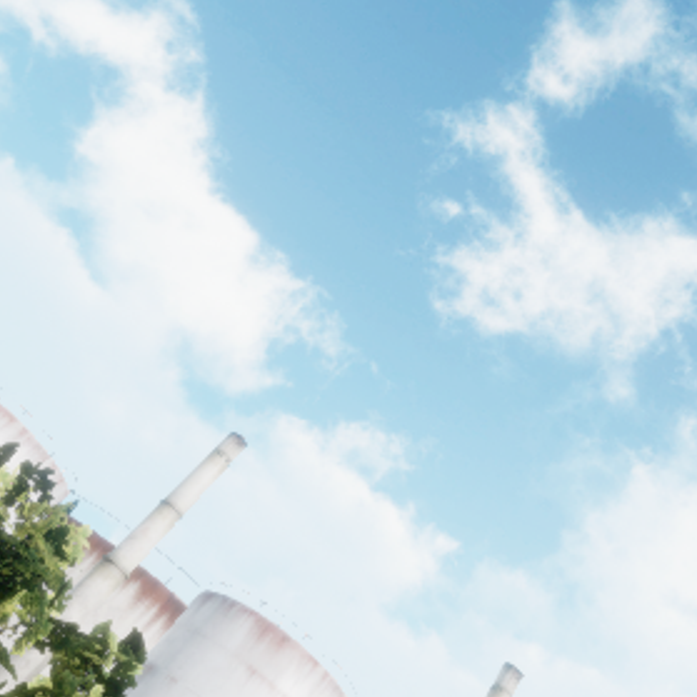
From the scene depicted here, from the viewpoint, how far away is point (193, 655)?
5089 centimetres

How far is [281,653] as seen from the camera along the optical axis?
5078 centimetres

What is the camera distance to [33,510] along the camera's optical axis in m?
26.7

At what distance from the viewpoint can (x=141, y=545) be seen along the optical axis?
171 feet

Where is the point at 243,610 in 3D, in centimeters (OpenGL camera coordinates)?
(-619, -1655, -5239)

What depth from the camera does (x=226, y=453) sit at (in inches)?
2216

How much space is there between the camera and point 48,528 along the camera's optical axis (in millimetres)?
25568

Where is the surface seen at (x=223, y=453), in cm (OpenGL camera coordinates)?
(-804, -710, -5622)

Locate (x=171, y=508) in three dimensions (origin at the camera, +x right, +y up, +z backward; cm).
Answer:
(-1093, -1022, -5357)

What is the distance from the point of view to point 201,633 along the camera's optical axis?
52090mm

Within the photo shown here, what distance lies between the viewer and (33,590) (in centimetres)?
2666

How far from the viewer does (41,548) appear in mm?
26033
